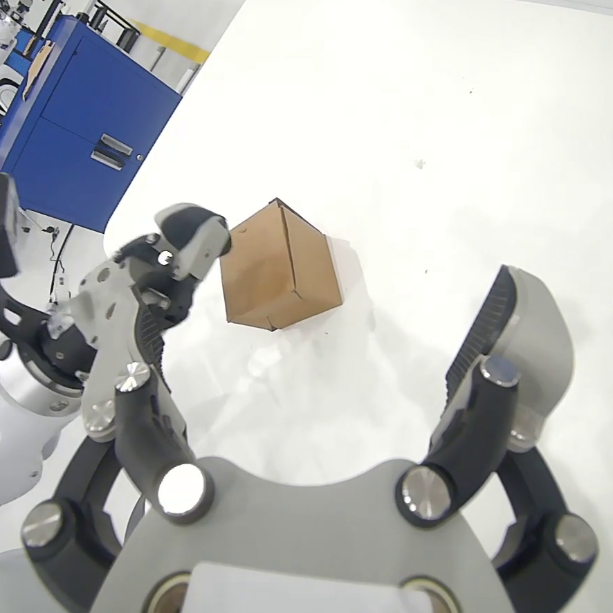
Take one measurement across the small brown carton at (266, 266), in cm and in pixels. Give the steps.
Actual size ≈ 11.1 cm
Endpoints: (221, 277), (331, 251)
Size in pixels = √((331 - 221)² + (277 - 251)²) = 113 px
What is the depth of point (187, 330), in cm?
43.6
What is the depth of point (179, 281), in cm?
22.5
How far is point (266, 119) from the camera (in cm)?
46.2
